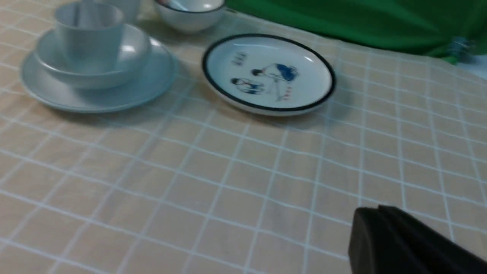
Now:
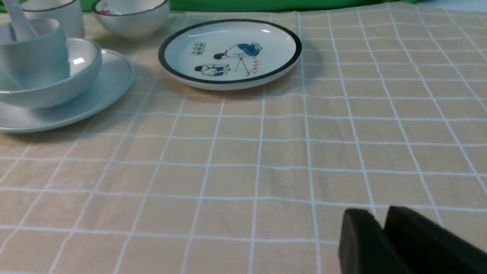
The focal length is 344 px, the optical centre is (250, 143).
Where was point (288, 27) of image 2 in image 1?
[328, 58]
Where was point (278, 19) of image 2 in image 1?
[321, 45]
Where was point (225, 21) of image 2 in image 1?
[268, 37]
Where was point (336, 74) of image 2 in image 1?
[359, 120]
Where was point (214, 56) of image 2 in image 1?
[252, 71]
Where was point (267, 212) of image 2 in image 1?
[264, 247]
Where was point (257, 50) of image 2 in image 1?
[293, 75]
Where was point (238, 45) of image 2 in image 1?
[277, 65]
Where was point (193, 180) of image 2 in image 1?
[205, 196]
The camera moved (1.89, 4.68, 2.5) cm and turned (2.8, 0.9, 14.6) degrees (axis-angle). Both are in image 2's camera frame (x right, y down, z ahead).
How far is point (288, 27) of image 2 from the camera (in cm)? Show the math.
Match in image 1: (328, 58)
Lens distortion: small
Corrected for the turn = (328, 58) rotated by (-2.8, -0.9, -14.6) degrees = (300, 60)
Disparity in y = 60 − 27 = 33 px
Pixels from centre = 60 − 143 = -83 px
Depth = (focal length × move down − pixels from centre × move ahead) / disparity = (344 × 4.68 − (-83) × 2.5) / 33 = (1609.92 − (-207.5)) / 33 = 1817.42 / 33 = 55.1 cm
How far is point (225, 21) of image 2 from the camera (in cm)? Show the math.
Match in image 1: (268, 37)
Lens distortion: small
Corrected for the turn = (268, 37) rotated by (-2.8, -0.9, -14.6) degrees = (238, 55)
Disparity in y = 55 − 21 = 34 px
Pixels from centre = 55 − 143 = -88 px
Depth = (focal length × move down − pixels from centre × move ahead) / disparity = (344 × 4.68 − (-88) × 2.5) / 34 = (1609.92 − (-220)) / 34 = 1829.92 / 34 = 53.8 cm
